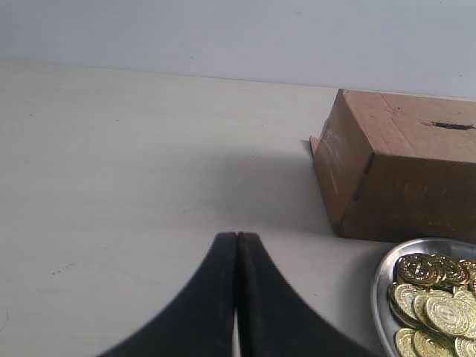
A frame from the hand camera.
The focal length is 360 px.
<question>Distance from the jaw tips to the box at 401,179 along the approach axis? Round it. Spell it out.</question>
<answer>twenty centimetres</answer>
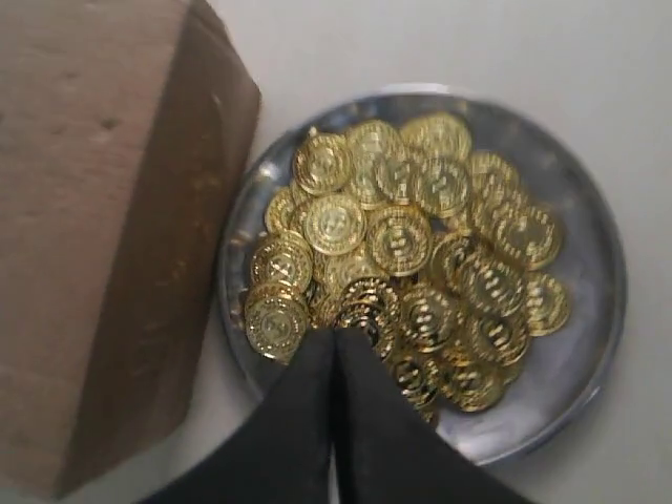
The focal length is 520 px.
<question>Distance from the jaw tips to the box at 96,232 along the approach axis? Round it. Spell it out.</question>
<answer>seven centimetres</answer>
